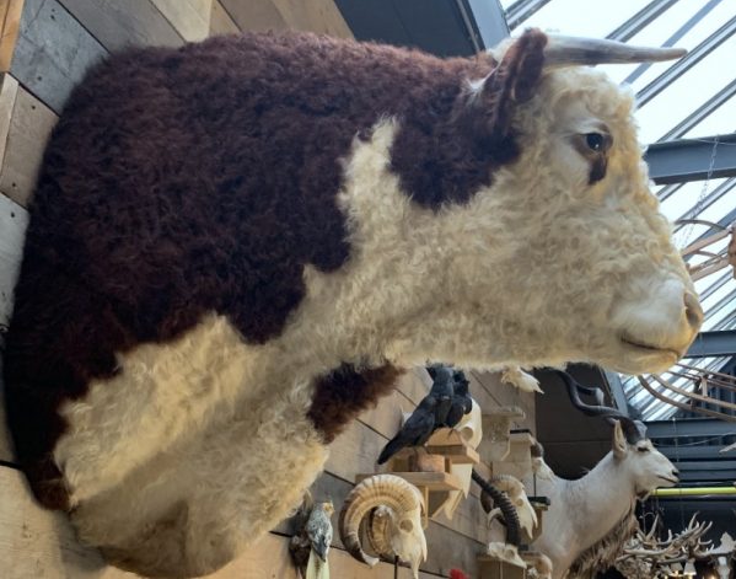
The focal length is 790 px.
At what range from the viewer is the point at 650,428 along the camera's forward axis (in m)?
9.83

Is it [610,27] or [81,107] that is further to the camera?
[610,27]

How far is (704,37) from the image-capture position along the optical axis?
4.06 meters

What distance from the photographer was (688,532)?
832cm

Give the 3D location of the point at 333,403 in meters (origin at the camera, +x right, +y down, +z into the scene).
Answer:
(-0.04, 0.13, 0.93)

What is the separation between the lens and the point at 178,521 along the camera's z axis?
35.9 inches

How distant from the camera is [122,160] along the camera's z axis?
0.84m

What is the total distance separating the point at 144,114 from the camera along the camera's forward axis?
87 cm

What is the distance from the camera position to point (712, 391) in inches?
431

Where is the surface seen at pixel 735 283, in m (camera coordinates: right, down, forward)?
(3.30, -0.06, 7.13)

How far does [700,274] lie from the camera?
10.9 ft

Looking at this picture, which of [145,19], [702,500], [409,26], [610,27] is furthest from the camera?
[702,500]

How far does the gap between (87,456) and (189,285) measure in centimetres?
20

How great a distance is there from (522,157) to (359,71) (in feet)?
0.72

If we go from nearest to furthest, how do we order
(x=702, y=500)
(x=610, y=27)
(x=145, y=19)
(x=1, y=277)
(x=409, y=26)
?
(x=1, y=277) < (x=145, y=19) < (x=409, y=26) < (x=610, y=27) < (x=702, y=500)

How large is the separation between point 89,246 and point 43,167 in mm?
119

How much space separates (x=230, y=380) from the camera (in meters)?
0.88

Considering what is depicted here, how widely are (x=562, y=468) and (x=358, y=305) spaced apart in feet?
22.5

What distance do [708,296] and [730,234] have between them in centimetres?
365

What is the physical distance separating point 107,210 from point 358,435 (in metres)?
1.29

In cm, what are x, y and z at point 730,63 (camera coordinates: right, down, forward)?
(201, -125, 439)

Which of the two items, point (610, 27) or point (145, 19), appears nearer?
point (145, 19)

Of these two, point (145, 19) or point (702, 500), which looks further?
point (702, 500)
